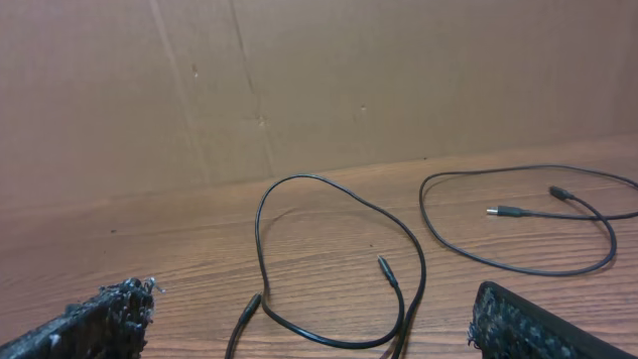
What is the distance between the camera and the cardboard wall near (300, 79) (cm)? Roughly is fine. 58 cm.
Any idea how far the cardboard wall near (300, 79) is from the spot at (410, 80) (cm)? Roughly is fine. 19 cm.
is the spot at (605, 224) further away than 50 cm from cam No.
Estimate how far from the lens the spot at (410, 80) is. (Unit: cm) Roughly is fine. 56 cm.
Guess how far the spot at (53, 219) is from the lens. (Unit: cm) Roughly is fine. 67 cm.
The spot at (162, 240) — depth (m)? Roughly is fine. 0.51 m.
